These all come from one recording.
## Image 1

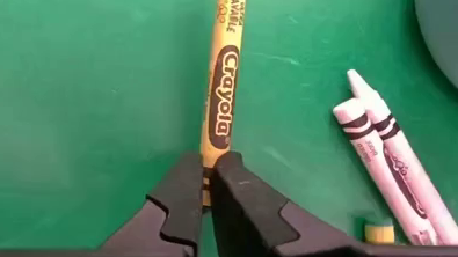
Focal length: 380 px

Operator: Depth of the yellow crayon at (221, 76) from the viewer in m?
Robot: 0.104
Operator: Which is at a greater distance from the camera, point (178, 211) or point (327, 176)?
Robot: point (327, 176)
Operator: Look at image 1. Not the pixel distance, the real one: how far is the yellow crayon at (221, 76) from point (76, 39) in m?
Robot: 0.049
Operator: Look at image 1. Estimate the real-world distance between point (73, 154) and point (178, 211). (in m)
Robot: 0.055
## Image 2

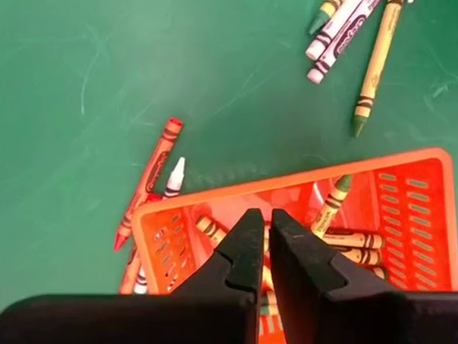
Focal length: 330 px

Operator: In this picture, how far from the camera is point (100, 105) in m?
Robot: 0.200
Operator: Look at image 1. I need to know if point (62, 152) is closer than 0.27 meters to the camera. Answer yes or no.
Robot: Yes.
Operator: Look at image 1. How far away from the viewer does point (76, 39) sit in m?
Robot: 0.113
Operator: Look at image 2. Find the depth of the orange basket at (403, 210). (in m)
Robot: 0.183
